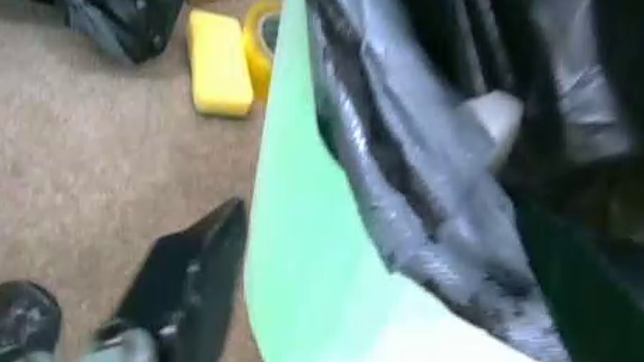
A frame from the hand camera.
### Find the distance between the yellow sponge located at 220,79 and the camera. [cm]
55.3

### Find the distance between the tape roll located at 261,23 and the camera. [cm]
60.5

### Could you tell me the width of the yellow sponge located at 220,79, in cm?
6.7

